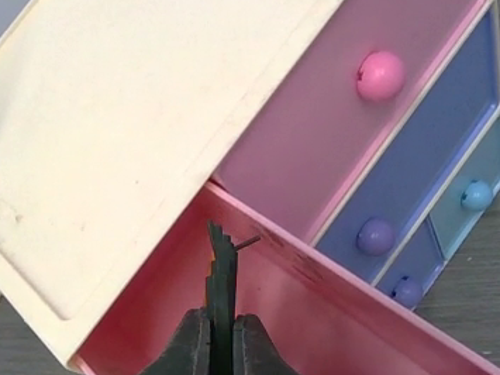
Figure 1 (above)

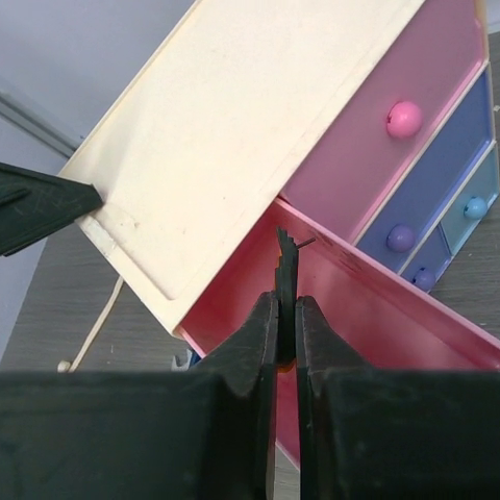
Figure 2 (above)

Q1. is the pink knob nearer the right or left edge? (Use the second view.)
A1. right

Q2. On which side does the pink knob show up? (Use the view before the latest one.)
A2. right

